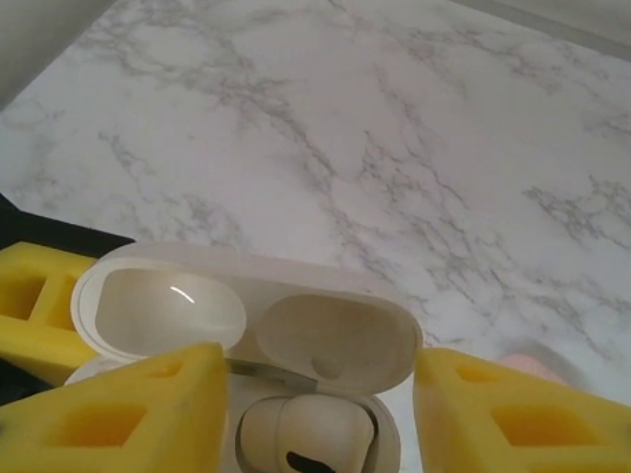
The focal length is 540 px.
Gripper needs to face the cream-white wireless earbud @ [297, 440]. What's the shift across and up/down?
Left 0.1 inches and down 0.3 inches.

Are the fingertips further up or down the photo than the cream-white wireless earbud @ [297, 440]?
Up.

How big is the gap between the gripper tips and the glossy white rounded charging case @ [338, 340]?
About 0.2 inches.

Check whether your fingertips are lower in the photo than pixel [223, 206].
Yes.

